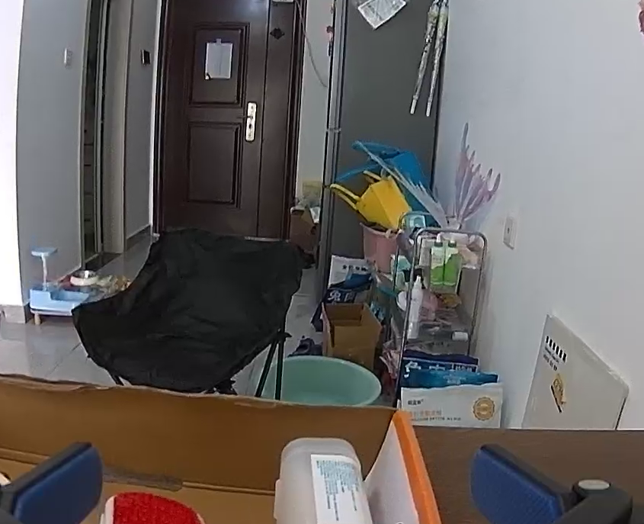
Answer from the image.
[request] Which is closer: the surface at (38, 7), the surface at (568, 188)?
[reply] The surface at (568, 188).
[request] what is distance of the surface at (77, 129) to the camera
Round it. Write numbers in words.
[reply] Three hundred six centimetres.
[request] Checking: how far is the surface at (277, 235) from my camera right now? Round it. Write numbers in words.
[reply] Four hundred sixty centimetres.
[request] Guess how far the surface at (340, 155) is from the lens. Round it. Write numbers in words.
[reply] Two hundred eighty-two centimetres.
[request] Which is the more distant of the surface at (26, 183) and the surface at (78, 197)?
[reply] The surface at (78, 197).
[request] Taking depth into account, what's the distance between the surface at (38, 7) and the surface at (78, 197)? Round it. Write numbers in words.
[reply] One hundred twenty-two centimetres.
